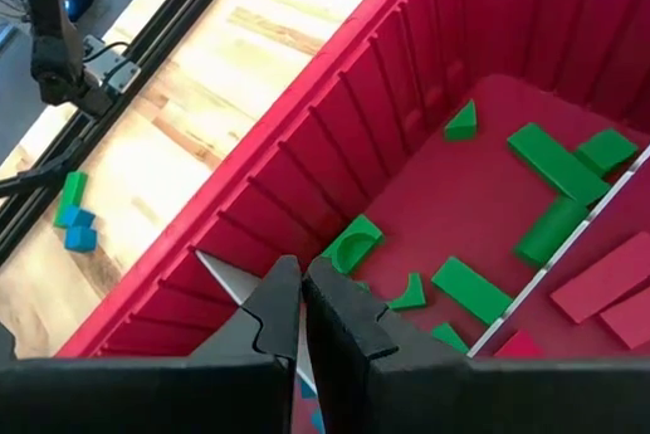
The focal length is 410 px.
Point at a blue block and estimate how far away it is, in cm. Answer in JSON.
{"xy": [79, 237], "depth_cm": 57.6}
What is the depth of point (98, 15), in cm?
240.3
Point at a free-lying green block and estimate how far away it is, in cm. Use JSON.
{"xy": [607, 150], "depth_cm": 34.4}
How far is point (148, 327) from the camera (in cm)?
29.2
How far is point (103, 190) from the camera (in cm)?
62.7
